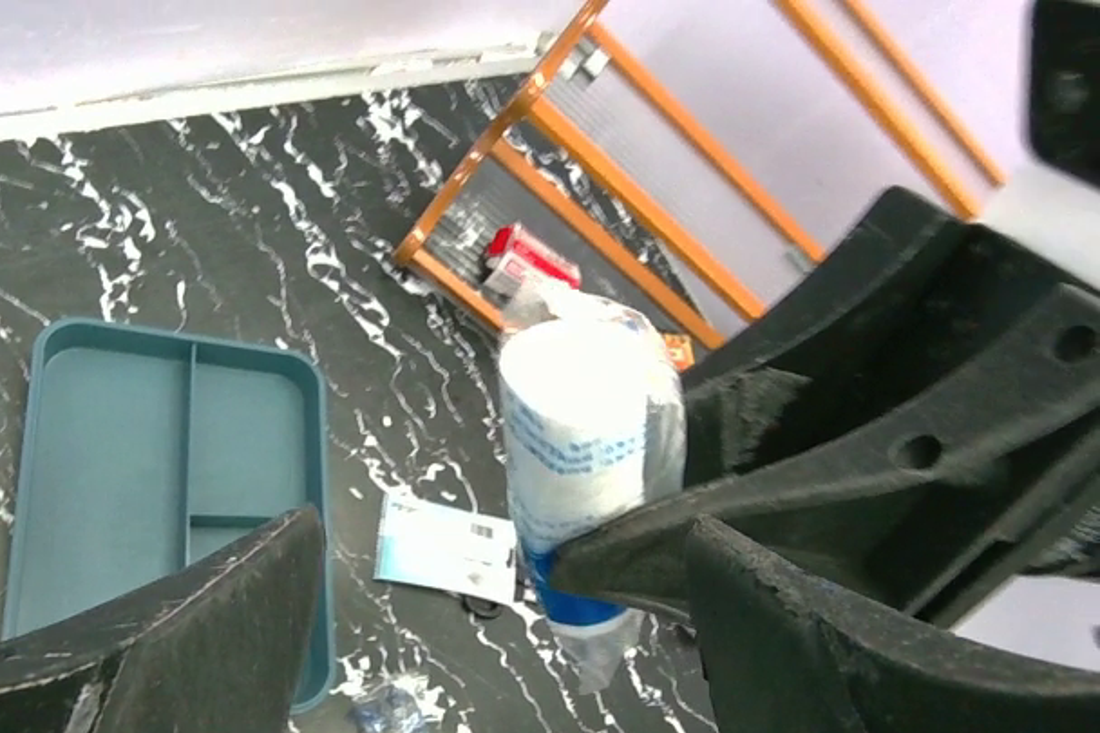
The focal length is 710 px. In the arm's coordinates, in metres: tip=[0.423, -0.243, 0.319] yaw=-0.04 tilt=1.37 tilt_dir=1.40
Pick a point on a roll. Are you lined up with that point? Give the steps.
Roll: pixel (585, 453)
Going straight down, the gripper lands at: (187, 682)
Offset right in the picture ≈ 0.000 m
Offset up in the picture ≈ 0.006 m
Picture right, in the arm's axes = (cos(yaw), sin(yaw)) = (cos(-0.04), sin(-0.04)) = (0.999, -0.040)
Picture up, in the arm's axes = (-sin(yaw), cos(yaw)) = (0.040, 0.999)
Move = offset right × picture right + offset up × picture up = 0.000 × (0.999, -0.040) + 0.006 × (0.040, 0.999) = (0.000, 0.006) m
New position = tip + move = (0.423, -0.243) + (0.000, 0.006) = (0.423, -0.237) m
Length of the move = √(0.000² + 0.006²) = 0.006 m
Lined up (within 0.02 m)? 0.006 < 0.02, so yes
